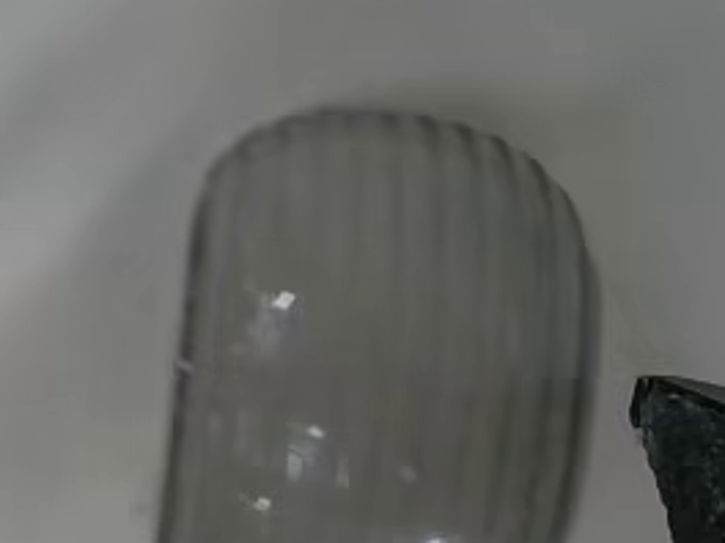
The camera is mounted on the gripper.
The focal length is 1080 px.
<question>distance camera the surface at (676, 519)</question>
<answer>It's roughly 4.0 in from the lens.</answer>
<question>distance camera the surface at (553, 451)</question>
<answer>It's roughly 4.1 in from the lens.</answer>
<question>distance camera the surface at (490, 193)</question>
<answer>It's roughly 4.2 in from the lens.</answer>
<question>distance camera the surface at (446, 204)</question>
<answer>It's roughly 4.1 in from the lens.</answer>
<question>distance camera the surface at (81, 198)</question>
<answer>It's roughly 4.8 in from the lens.</answer>
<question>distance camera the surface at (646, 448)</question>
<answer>It's roughly 4.3 in from the lens.</answer>
